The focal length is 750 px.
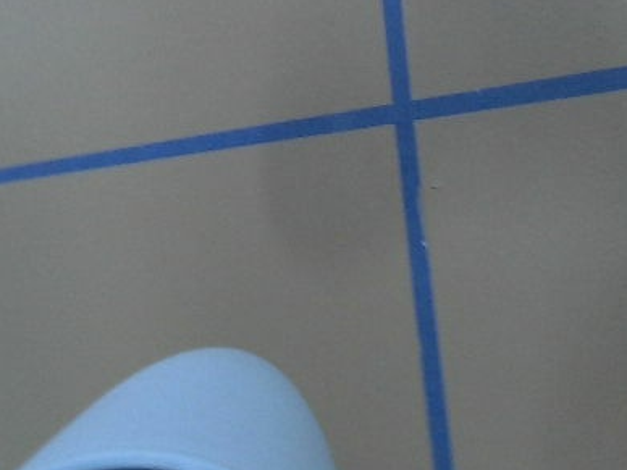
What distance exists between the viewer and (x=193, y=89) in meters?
0.40

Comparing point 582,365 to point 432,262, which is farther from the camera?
point 432,262

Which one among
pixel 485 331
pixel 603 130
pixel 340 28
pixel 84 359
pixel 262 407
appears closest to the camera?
pixel 262 407

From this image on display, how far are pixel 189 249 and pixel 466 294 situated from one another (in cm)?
15.0

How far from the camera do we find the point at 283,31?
0.38 meters

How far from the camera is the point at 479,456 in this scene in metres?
0.35

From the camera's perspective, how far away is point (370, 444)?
369mm

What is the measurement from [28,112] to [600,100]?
32.6 centimetres

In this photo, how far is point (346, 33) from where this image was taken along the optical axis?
36.9 cm

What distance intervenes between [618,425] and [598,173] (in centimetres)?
10.7

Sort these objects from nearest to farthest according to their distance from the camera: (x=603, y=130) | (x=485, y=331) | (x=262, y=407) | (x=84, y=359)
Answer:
1. (x=262, y=407)
2. (x=603, y=130)
3. (x=485, y=331)
4. (x=84, y=359)

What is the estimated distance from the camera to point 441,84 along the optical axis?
0.35 m

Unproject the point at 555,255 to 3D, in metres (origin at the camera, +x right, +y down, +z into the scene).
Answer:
(0.106, 0.009, 0.335)

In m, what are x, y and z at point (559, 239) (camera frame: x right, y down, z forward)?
(0.108, 0.002, 0.334)

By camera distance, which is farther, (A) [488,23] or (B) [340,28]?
(B) [340,28]

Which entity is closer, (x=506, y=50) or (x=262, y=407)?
(x=262, y=407)

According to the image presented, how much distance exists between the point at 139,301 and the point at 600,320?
0.782ft

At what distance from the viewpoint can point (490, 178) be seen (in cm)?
34.4

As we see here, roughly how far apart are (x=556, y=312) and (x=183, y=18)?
24.6 cm

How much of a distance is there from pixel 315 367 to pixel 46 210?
0.19 metres

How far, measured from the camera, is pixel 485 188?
34.5 cm

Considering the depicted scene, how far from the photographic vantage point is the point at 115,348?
1.401ft

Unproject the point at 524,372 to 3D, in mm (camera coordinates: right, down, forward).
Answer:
(93, 60, 341)
